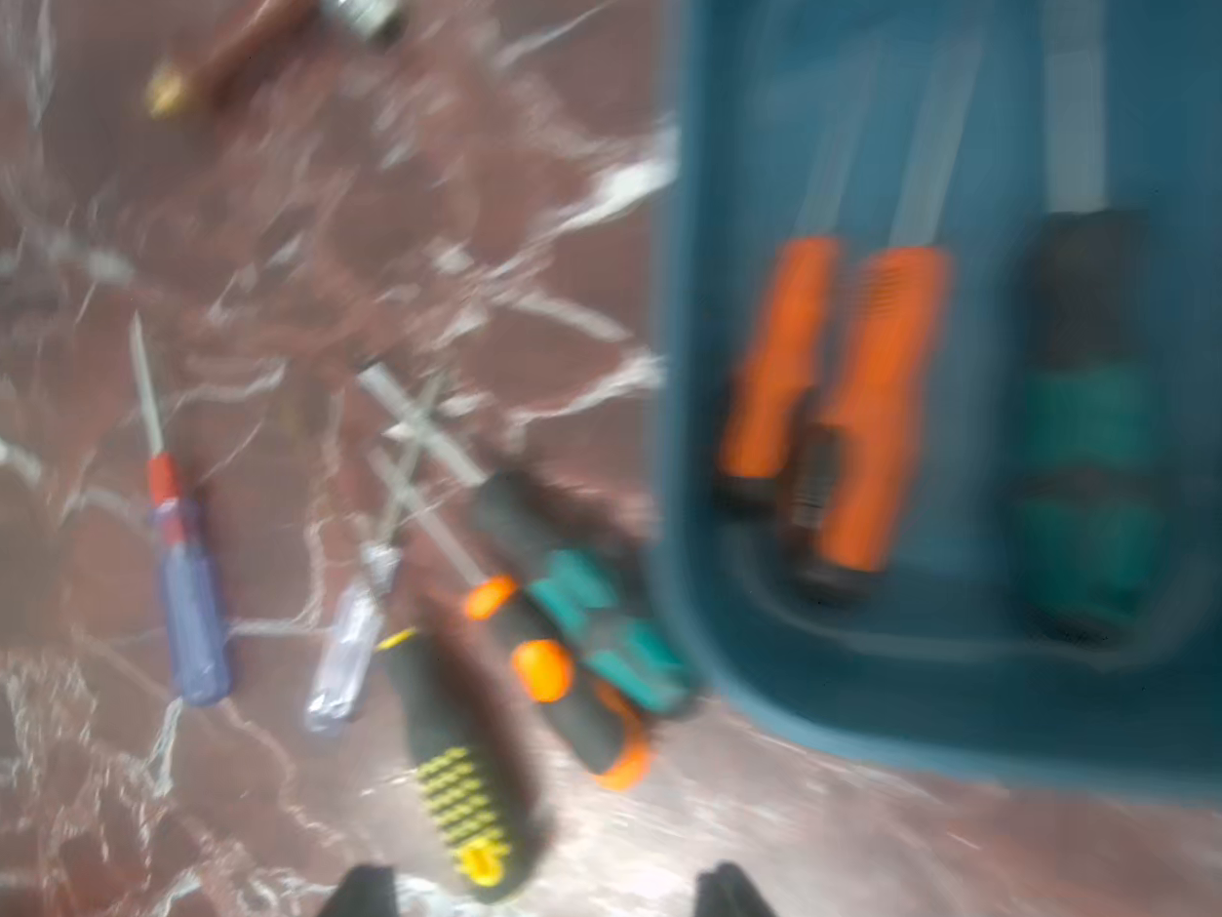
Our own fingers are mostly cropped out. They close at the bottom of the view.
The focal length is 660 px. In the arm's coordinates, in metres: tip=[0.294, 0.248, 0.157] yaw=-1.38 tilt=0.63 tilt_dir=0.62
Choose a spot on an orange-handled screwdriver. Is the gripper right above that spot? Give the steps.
Orange-handled screwdriver: pixel (592, 719)
Going straight down, the gripper lands at: (664, 719)
Offset right in the image: about -0.021 m
Offset up in the image: about 0.003 m
Image right, in the arm's axes = (cos(yaw), sin(yaw)) = (cos(-1.38), sin(-1.38)) = (0.190, -0.982)
Image up, in the arm's axes = (-sin(yaw), cos(yaw)) = (0.982, 0.190)
Move = offset right * image right + offset up * image up = -0.021 * (0.190, -0.982) + 0.003 * (0.982, 0.190) = (-0.001, 0.021) m
Target = tip + move = (0.294, 0.248) + (-0.001, 0.021) = (0.293, 0.269) m
Distance to move = sqrt((-0.001)^2 + 0.021^2) = 0.021 m
Lined up (within 0.02 m)? 0.021 >= 0.02, so no
